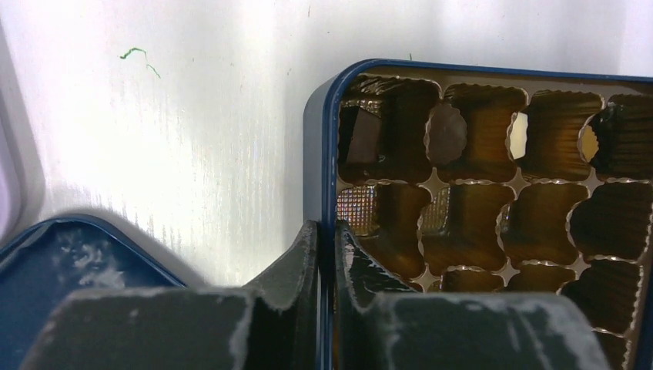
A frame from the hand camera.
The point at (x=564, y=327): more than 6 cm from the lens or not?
no
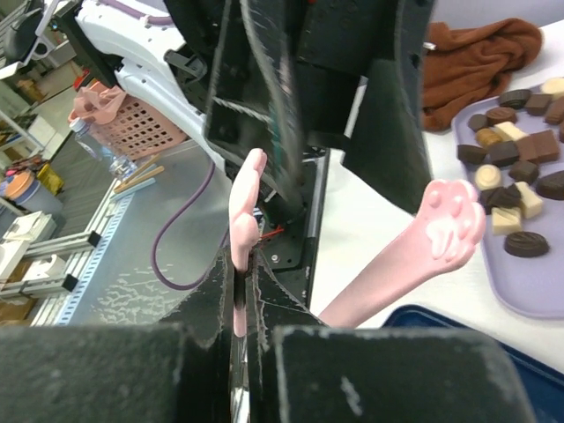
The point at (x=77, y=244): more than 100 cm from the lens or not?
no
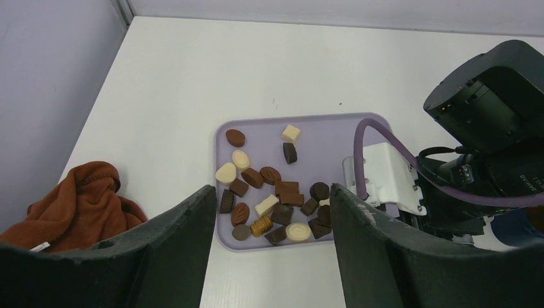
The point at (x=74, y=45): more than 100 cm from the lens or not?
no
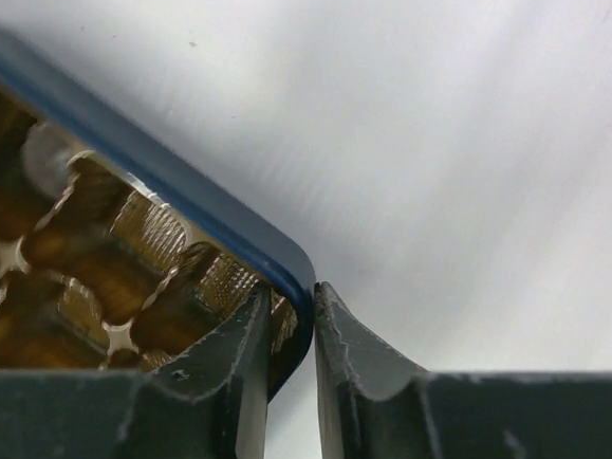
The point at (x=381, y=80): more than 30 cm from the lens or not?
no
